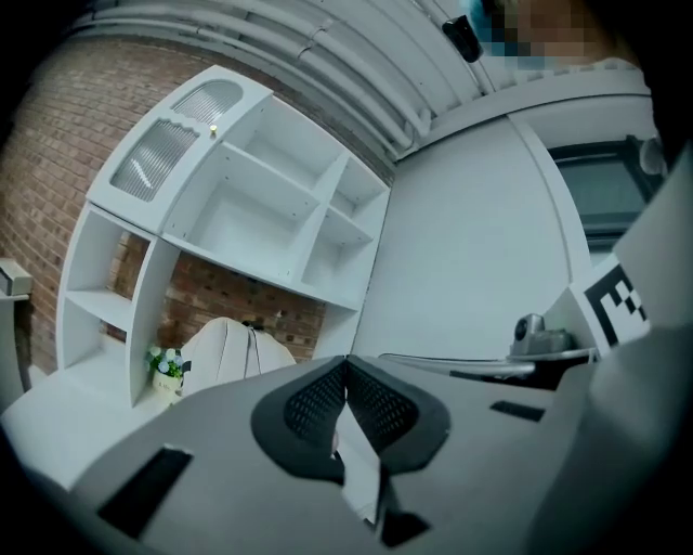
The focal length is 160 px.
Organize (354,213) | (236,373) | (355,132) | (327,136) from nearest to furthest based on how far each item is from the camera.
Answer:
(236,373) < (327,136) < (354,213) < (355,132)

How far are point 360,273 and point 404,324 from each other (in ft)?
1.24

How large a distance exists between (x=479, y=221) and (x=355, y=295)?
2.394ft

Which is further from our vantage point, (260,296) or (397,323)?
(397,323)

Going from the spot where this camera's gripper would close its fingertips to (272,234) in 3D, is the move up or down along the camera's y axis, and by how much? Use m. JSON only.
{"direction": "up", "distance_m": 0.240}

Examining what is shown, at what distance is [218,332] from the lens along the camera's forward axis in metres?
0.36

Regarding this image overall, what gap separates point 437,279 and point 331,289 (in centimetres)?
54.2

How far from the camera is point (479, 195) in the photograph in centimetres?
70.6

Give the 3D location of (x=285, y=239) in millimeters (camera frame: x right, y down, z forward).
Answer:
(-278, -173, 707)

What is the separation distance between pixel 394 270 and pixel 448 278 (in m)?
0.35

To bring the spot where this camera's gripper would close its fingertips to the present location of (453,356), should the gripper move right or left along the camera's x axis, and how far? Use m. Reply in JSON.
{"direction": "right", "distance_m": 0.438}

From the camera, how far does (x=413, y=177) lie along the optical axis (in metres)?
1.18

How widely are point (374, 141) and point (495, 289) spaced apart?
1.48m

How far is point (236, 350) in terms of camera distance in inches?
14.18

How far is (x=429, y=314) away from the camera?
73.2cm

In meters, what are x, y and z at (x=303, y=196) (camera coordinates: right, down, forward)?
(-0.153, -0.288, 0.541)

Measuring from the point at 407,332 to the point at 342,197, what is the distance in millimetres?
839

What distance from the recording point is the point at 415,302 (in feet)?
2.67

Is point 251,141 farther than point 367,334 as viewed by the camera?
No

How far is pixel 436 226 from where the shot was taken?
34.29 inches

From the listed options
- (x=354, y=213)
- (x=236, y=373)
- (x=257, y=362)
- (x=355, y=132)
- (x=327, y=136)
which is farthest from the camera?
(x=355, y=132)

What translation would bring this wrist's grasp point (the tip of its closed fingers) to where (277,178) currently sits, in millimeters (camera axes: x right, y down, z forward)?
(-234, -378, 357)

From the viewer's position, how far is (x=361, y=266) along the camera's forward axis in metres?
0.71

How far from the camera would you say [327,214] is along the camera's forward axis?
0.61m

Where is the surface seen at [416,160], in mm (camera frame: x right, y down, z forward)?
(626, -1042, 1223)

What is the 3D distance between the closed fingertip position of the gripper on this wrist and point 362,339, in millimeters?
950

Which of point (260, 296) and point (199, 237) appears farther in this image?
point (260, 296)
